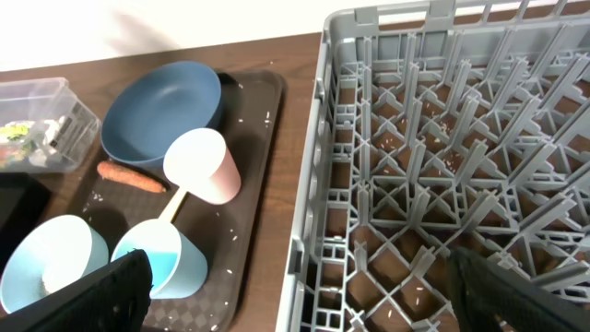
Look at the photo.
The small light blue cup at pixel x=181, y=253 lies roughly 22.8 cm from the fingertips.
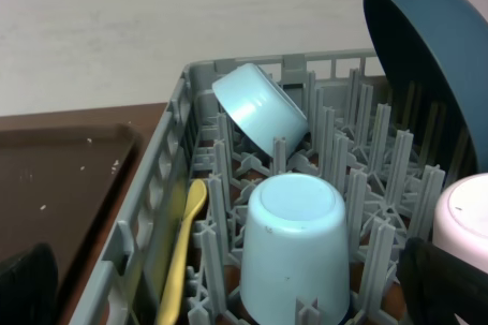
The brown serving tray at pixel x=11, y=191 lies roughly 41.9 cm from the fingertips.
